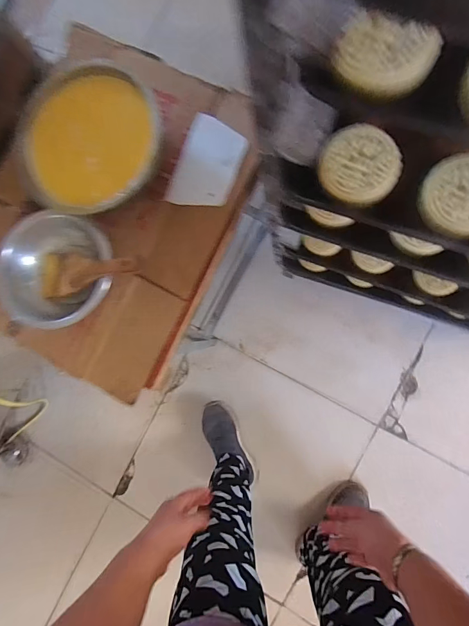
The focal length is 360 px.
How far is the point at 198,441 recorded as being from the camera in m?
1.14

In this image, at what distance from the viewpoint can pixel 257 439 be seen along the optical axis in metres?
1.11

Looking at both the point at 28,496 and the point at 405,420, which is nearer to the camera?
the point at 405,420

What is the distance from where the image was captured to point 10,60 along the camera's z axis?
1.913 feet

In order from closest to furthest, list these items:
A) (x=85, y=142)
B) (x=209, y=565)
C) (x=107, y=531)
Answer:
(x=85, y=142) → (x=209, y=565) → (x=107, y=531)

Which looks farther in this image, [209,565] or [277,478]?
[277,478]

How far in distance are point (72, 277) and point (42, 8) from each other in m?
1.52

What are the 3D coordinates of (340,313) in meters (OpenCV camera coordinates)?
(0.306, 0.001, 1.041)

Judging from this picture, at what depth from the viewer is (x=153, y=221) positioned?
58.8 cm

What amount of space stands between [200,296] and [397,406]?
74.3 cm

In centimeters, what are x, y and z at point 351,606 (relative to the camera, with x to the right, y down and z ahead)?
(18.9, 47.4, 58.2)

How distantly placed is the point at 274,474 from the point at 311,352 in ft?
1.27

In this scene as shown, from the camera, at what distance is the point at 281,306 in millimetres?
1074

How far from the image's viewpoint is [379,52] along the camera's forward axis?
0.24m

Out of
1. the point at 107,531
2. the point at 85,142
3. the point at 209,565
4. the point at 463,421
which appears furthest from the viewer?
the point at 107,531

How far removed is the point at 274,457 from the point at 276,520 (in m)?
0.18

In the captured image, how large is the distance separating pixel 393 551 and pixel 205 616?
290mm

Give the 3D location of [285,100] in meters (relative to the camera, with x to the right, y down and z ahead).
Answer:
(0.037, -0.156, 0.264)

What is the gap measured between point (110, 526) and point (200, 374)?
1.815ft

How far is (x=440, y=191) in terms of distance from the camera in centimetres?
32.3

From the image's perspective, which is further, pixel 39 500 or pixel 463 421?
pixel 39 500

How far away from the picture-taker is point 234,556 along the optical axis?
0.64 meters

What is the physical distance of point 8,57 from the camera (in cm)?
57.8
